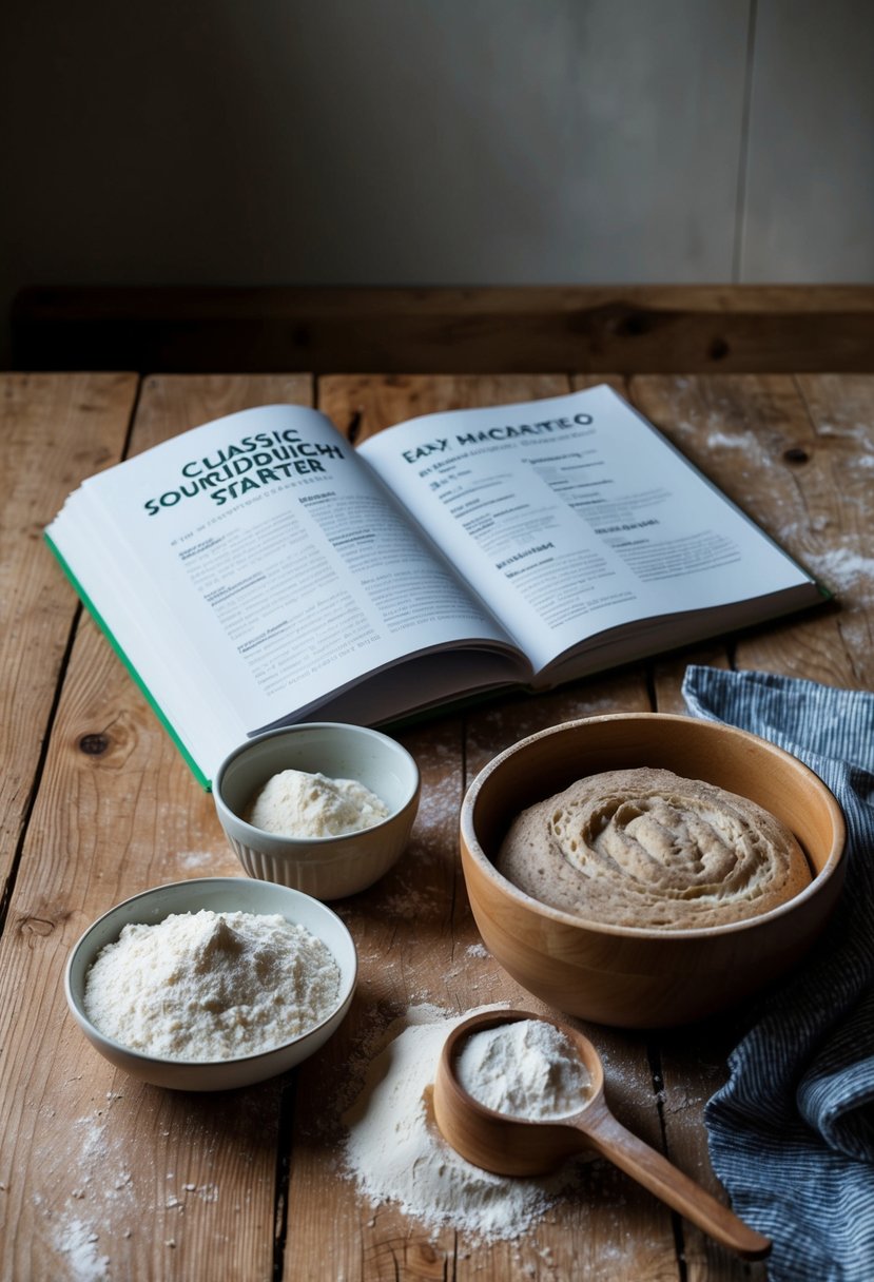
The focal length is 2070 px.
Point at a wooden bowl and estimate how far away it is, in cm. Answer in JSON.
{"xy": [645, 951], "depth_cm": 96.8}
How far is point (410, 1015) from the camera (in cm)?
106.1
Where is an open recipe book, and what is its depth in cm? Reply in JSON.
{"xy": [405, 559], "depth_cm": 134.2}
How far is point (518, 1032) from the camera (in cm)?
98.5
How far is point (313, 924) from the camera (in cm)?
107.5
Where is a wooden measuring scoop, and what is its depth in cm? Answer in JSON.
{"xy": [571, 1139], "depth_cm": 95.2}
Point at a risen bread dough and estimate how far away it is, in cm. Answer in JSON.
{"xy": [654, 852], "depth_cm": 103.0}
